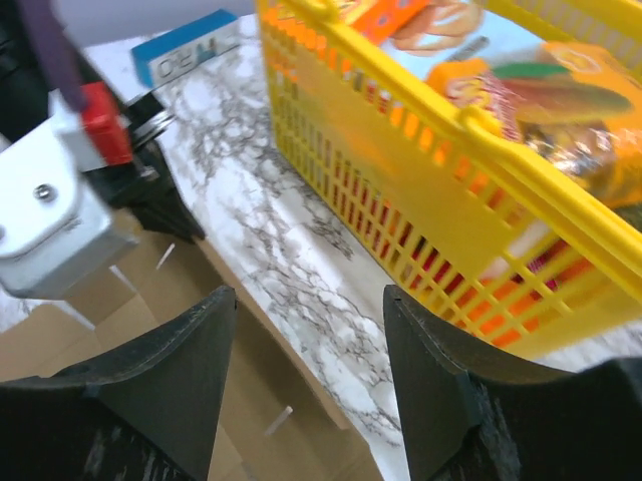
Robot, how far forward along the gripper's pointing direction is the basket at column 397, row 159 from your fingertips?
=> Approximately 0.171 metres.
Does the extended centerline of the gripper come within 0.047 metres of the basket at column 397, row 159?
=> No
